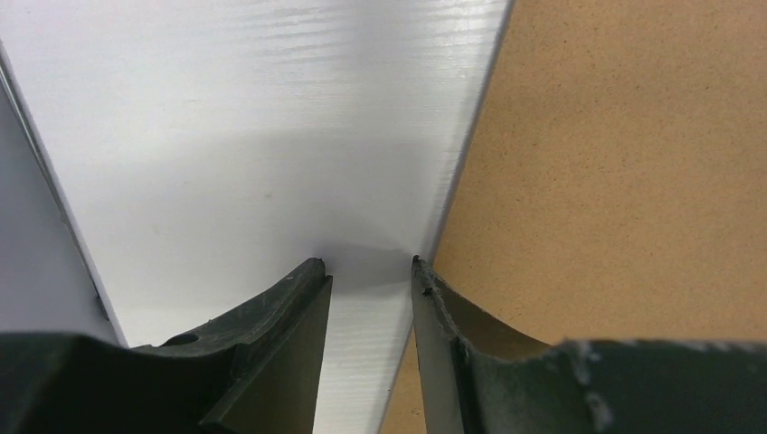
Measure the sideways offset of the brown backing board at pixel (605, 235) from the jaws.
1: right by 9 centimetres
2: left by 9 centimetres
1
